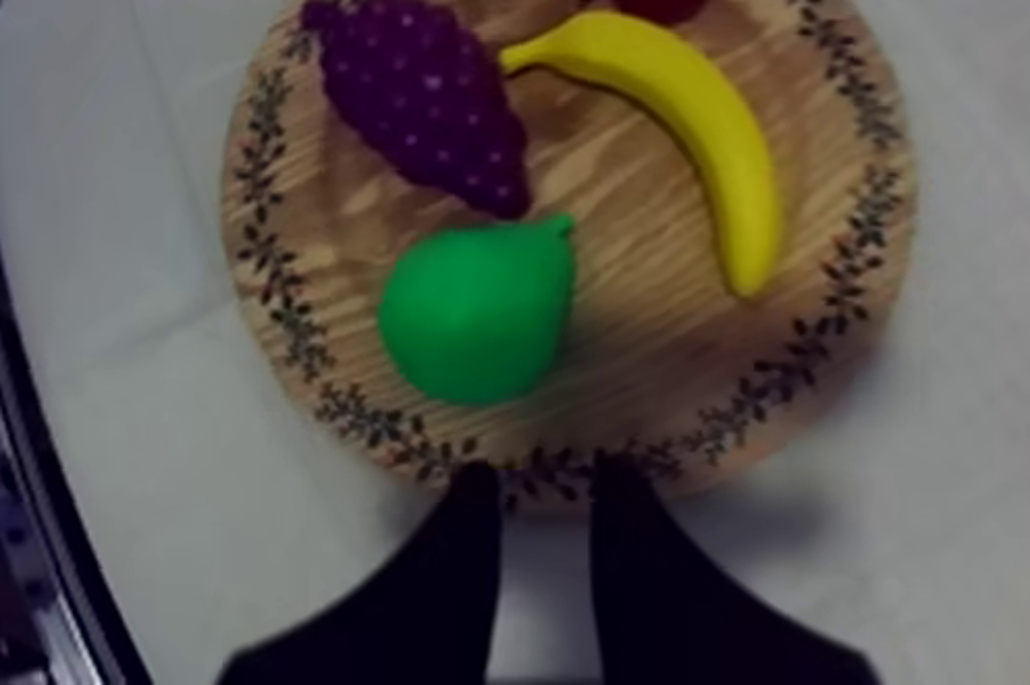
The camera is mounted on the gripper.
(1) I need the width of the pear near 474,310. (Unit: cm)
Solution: Roughly 7.0 centimeters.
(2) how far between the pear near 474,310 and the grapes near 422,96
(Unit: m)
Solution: Roughly 0.089 meters.
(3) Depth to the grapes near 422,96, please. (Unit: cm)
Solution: Roughly 29.7 centimeters.
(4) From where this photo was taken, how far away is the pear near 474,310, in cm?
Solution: Roughly 27.0 centimeters.
